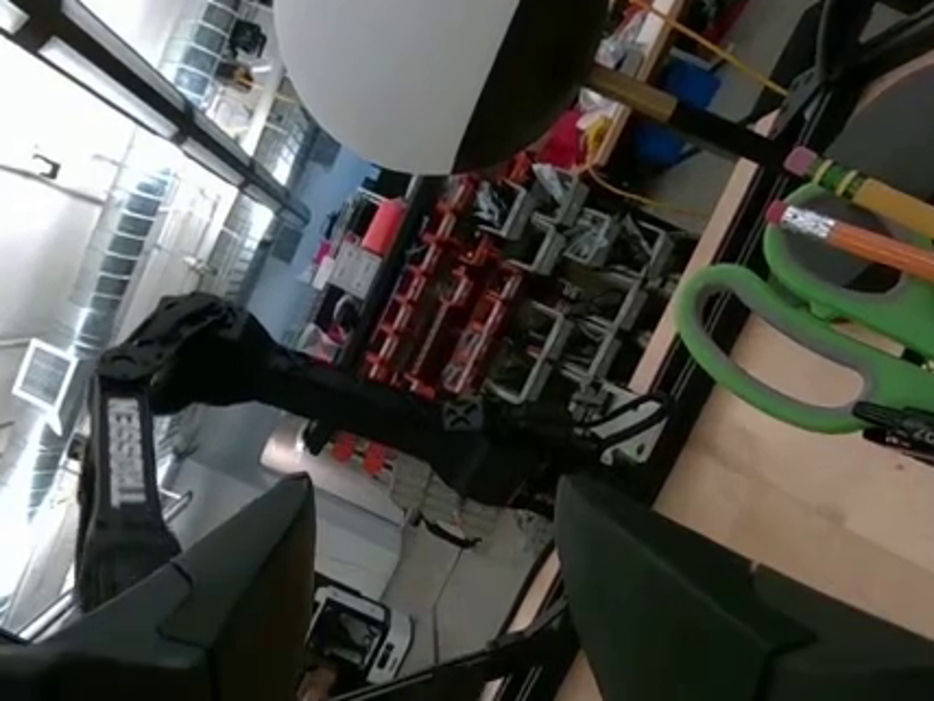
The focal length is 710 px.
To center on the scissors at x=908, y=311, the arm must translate right.
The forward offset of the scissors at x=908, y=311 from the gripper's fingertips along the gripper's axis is 99 millimetres.
